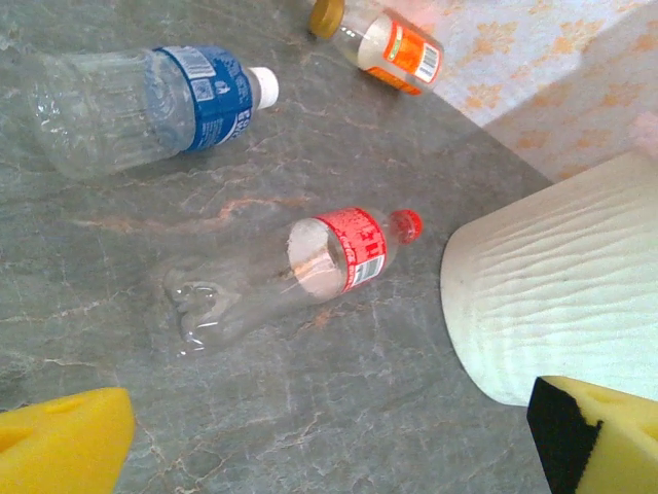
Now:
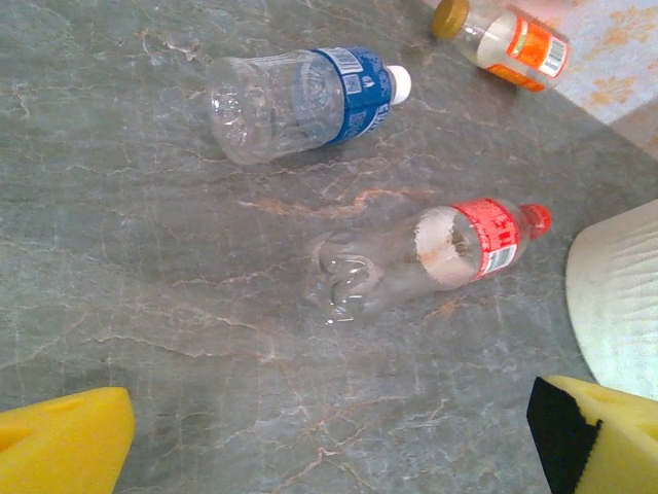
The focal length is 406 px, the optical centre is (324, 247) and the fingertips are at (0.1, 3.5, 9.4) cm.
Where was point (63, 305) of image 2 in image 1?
out of view
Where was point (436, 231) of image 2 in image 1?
[309, 241]
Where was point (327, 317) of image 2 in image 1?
[180, 347]
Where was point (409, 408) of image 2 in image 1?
[280, 427]
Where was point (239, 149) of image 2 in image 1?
[67, 162]
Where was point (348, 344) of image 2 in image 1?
[210, 369]
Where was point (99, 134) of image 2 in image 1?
out of view
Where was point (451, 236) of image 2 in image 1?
[326, 244]
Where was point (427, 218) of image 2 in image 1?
[298, 229]
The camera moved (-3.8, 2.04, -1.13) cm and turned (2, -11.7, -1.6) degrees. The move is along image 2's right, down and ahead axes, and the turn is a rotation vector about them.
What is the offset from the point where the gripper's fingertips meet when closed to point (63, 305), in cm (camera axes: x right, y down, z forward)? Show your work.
Match in image 1: out of view, so can't triangulate
Depth by eye ≈ 20.8 cm
Right of the camera = (x - centre x) * depth / focal length = (63 - 324) * 20.8 / 406 = -13.4 cm
Down from the camera = (y - centre y) * depth / focal length = (305 - 247) * 20.8 / 406 = 3.0 cm
From the fingertips = (right, down, depth) - fingertips = (-13.4, 3.0, 20.8) - (0.1, 3.5, 9.4) = (-13.5, -0.5, 11.4) cm
Between the fingers? no
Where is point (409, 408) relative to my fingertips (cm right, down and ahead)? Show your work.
Match in image 1: (280, 427)
Lens distortion: small
Corrected for the turn = (280, 427) rotated by (-2, 11.7, 1.6) degrees = (358, 444)
Shift in x = 358 - 409 = -51 px
Pixels from centre = 358 - 324 = 34 px
Depth = (focal length * move right - pixels from centre * move ahead) / shift = (406 * (-3.8) - 34 * (-1.13)) / (-51) = (-1542.8 - (-38.42)) / (-51) = -1504.38 / (-51) = 29.5 cm
Right of the camera ≈ 6.3 cm
Down from the camera ≈ 11.7 cm
From the fingertips = (right, down, depth) - fingertips = (6.3, 11.7, 29.5) - (0.1, 3.5, 9.4) = (6.2, 8.2, 20.1) cm
Between the fingers? no
